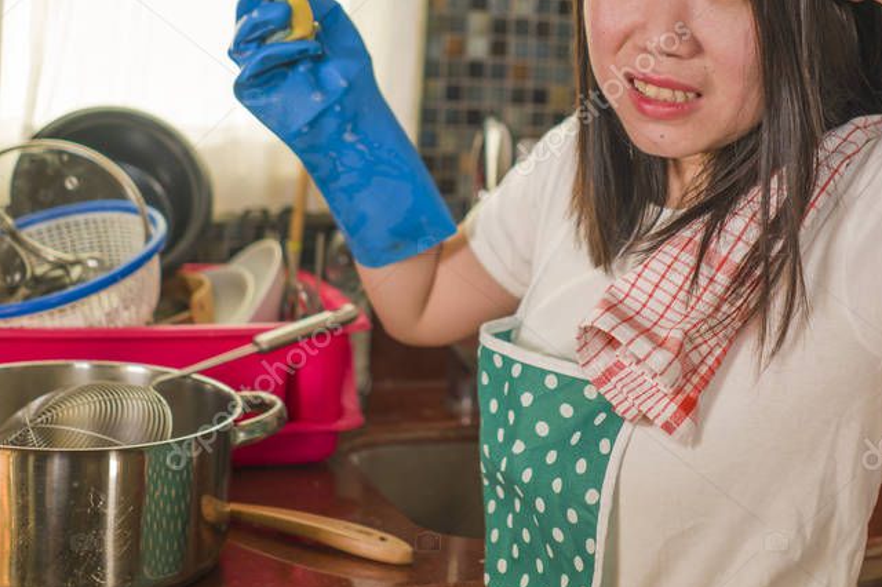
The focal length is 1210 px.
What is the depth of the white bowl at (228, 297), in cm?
144.2
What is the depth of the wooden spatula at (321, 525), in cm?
109.3
